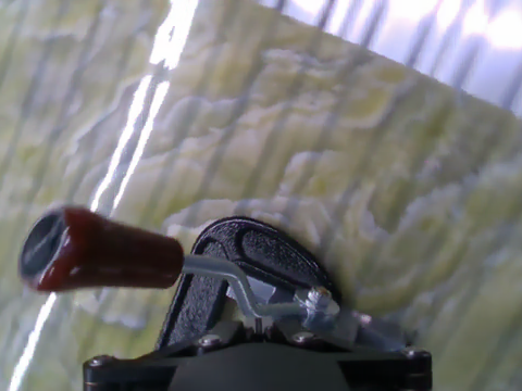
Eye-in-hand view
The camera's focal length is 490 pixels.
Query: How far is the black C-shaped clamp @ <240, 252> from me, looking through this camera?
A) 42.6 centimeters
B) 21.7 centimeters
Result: A) 42.6 centimeters
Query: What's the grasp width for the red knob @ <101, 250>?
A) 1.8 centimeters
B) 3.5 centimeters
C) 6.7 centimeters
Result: B) 3.5 centimeters
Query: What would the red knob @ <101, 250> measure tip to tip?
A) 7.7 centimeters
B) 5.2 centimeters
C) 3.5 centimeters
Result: A) 7.7 centimeters
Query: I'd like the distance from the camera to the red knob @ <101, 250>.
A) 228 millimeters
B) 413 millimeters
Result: A) 228 millimeters
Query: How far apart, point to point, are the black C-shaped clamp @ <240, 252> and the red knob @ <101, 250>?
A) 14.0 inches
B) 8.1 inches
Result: B) 8.1 inches
